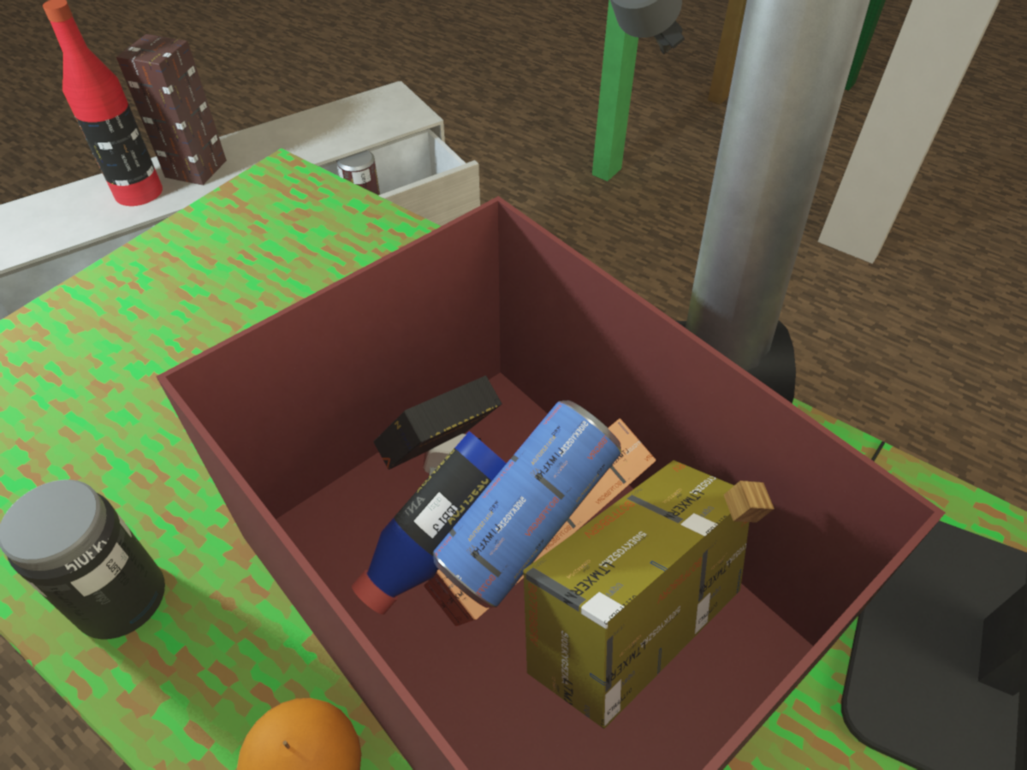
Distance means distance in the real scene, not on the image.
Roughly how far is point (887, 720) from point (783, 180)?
404 mm

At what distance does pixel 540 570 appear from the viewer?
1.544ft

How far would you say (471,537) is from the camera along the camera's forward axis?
469 mm

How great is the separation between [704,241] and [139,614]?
53.1cm

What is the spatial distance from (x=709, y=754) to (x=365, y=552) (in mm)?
318

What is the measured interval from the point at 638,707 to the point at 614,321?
0.970 feet

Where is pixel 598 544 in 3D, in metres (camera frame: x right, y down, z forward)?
(0.054, 0.102, 0.491)

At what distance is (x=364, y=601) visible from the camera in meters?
0.51

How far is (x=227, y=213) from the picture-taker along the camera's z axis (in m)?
0.97

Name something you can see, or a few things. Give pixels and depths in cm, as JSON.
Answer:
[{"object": "jar", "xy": [82, 559], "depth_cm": 53.8}, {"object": "can", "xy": [527, 504], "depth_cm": 46.9}]

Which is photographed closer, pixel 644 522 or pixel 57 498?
pixel 644 522

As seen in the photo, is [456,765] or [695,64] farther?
[695,64]

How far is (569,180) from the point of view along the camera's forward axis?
2416mm

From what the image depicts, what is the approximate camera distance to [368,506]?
697mm

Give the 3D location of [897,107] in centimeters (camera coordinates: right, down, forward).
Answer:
(93.0, -67.3, 186.0)

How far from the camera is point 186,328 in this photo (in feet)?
2.77

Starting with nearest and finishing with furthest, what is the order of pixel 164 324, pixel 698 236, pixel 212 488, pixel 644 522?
pixel 644 522 → pixel 212 488 → pixel 164 324 → pixel 698 236

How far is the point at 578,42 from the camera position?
2.99m
